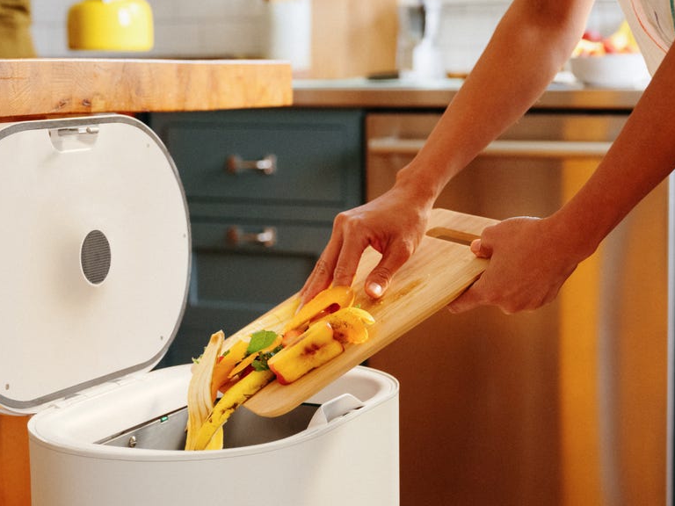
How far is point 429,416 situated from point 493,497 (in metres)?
0.18

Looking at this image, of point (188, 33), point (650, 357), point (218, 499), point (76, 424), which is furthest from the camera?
point (188, 33)

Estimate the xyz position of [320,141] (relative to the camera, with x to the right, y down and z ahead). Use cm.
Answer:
(-3, -21, 211)

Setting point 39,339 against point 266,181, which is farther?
point 266,181

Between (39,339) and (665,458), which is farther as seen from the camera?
(665,458)

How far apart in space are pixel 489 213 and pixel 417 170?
0.91 meters

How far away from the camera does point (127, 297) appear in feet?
3.90

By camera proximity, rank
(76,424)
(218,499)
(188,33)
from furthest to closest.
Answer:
1. (188,33)
2. (76,424)
3. (218,499)

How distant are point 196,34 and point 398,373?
4.19 ft

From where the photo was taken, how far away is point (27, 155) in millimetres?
1027

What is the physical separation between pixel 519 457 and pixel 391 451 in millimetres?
1066

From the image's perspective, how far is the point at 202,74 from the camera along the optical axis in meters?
1.30

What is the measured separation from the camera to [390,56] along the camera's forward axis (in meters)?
2.74

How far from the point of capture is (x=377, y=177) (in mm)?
2059

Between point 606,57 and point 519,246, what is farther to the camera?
point 606,57

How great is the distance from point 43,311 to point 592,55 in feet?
4.15

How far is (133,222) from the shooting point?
1.19m

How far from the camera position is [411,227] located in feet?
3.52

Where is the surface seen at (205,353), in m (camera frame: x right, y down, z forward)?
(-0.12, 0.09, 1.01)

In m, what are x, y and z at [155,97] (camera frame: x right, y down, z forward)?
(-0.20, -0.17, 1.25)

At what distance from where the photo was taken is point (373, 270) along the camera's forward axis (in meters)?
1.02

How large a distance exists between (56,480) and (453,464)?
1.27 m

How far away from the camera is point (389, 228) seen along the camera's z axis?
1.06 metres
